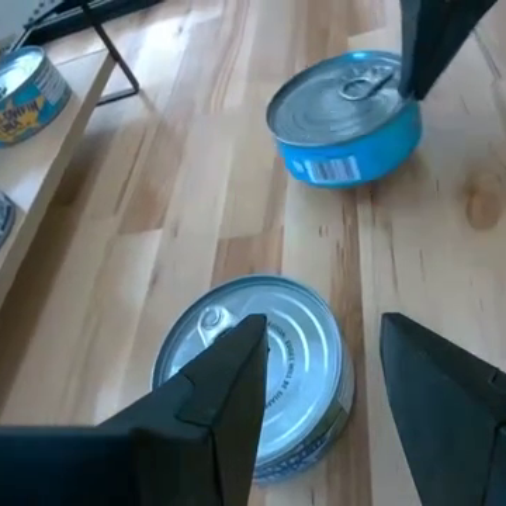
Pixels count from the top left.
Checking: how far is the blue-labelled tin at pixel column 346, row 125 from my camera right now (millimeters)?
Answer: About 231 millimeters.
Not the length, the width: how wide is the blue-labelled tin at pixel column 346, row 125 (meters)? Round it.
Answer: About 0.07 meters.
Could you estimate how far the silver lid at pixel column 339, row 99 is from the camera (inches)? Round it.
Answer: About 10 inches.
